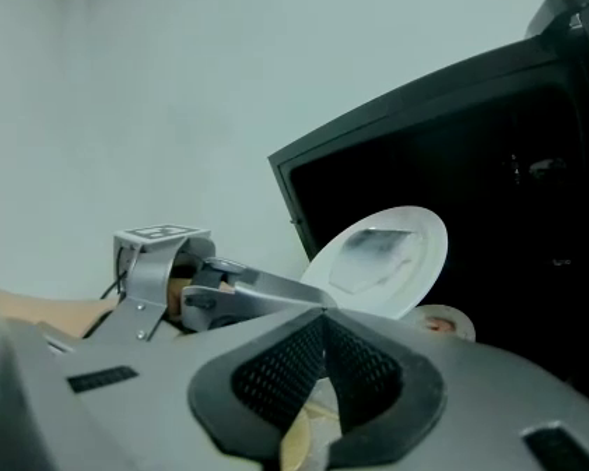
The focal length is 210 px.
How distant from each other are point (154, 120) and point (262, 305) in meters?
0.901

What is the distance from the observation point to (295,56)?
58.1cm

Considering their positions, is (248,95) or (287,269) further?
(287,269)

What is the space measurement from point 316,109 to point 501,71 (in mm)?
655

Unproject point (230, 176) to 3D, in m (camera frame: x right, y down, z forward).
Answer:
(-0.236, -0.207, 0.740)

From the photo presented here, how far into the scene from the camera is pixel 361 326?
8.7 centimetres

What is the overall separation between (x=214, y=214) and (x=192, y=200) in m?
0.103

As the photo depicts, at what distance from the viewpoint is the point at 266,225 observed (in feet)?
2.592

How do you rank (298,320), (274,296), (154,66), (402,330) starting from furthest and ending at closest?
(154,66) → (274,296) → (298,320) → (402,330)

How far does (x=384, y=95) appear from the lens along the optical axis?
147mm

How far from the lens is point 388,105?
0.148 meters

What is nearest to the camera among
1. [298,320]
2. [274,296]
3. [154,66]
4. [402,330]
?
[402,330]

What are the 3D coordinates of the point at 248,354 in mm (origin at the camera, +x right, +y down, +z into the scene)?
(-17, 42, 72)

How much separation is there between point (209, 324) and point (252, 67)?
2.607ft

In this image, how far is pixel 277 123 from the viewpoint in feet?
2.187

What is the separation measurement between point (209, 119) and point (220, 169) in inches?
7.37

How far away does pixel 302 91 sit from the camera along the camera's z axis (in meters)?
0.622

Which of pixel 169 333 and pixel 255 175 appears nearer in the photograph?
pixel 169 333

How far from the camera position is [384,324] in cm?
8.5

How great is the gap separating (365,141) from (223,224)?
2.315ft

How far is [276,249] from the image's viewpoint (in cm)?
81.8

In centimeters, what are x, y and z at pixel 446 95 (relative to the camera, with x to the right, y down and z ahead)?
(11.0, -10.2, 10.9)

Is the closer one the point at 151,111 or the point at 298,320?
the point at 298,320
